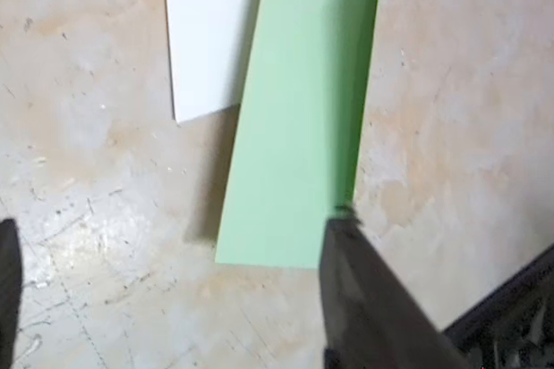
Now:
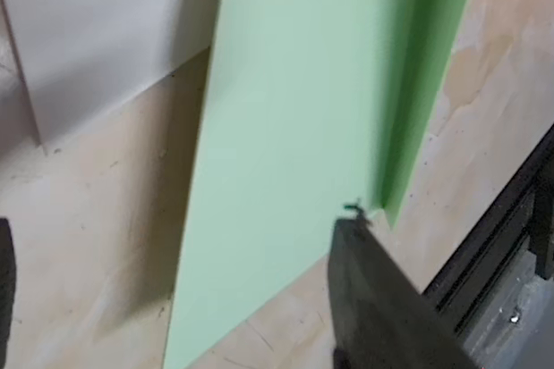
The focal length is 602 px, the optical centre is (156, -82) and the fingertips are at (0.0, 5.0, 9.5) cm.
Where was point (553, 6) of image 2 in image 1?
[468, 183]
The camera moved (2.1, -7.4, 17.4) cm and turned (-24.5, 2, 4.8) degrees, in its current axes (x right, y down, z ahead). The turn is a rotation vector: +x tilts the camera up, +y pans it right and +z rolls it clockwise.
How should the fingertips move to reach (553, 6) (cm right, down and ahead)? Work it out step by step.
In image 1: (468, 183)
Lens distortion: small
With the camera's turn undone = (468, 183) rotated by (24.5, -2, -4.8) degrees = (428, -115)
Parallax in x = 428 - 553 = -125 px
Pixels from centre = 428 - 156 = 272 px
Depth = (focal length * move right - pixels from centre * move ahead) / parallax = (602 * 2.1 - 272 * 17.4) / (-125) = (1264.2 - 4732.8) / (-125) = -3468.6 / (-125) = 27.7 cm
Right of the camera ≈ 18.3 cm
Down from the camera ≈ 3.8 cm
From the fingertips = (right, down, depth) - fingertips = (18.3, 3.8, 27.7) - (0.0, 5.0, 9.5) = (18.3, -1.2, 18.2) cm
Would closing now pinch that exact spot? no
